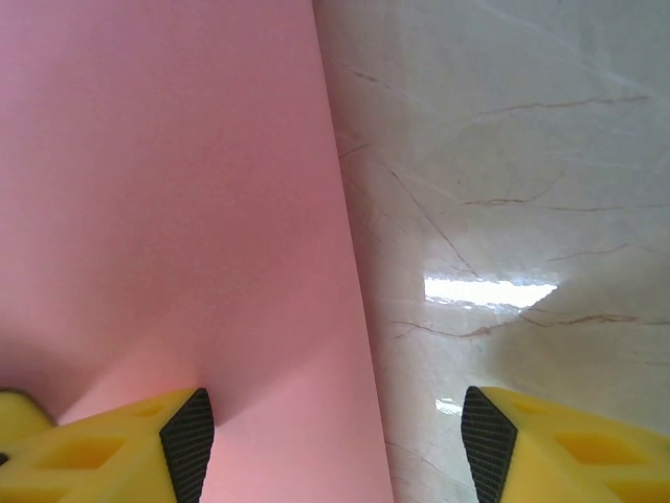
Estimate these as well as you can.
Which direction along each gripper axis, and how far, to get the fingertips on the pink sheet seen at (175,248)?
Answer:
3.3 centimeters left; 3.6 centimeters up; 0.8 centimeters forward
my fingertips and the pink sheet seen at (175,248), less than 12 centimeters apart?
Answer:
Yes
